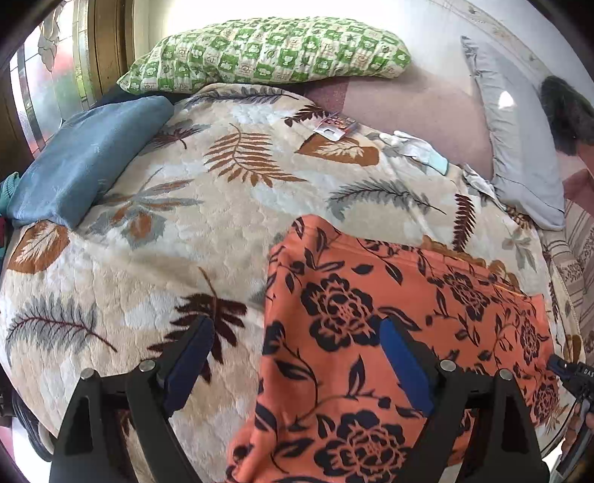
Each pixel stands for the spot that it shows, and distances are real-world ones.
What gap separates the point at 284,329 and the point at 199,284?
98 millimetres

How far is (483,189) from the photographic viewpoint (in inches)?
16.79

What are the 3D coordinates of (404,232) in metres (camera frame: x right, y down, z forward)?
(0.153, -0.014, 0.305)

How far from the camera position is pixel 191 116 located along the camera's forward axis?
39.5 centimetres

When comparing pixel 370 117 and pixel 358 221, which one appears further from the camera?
pixel 370 117

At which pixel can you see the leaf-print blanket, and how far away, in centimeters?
(183, 229), 23.9 centimeters

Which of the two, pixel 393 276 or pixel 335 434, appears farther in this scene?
pixel 393 276

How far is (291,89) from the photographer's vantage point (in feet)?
1.54

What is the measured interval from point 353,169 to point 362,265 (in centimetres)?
20.9

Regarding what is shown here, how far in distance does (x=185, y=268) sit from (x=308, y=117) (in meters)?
0.41

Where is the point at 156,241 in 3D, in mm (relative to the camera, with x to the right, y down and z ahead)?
(-155, -2, 222)

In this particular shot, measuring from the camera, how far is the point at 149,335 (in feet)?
0.53

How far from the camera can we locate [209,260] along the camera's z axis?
0.22m

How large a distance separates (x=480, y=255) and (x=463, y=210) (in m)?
0.11

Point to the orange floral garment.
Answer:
(371, 335)

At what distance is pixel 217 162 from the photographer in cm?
32.0

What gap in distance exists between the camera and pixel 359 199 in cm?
32.8

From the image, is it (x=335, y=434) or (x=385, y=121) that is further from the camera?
(x=385, y=121)

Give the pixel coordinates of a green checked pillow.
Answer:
[266,52]

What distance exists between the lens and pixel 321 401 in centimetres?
13.9
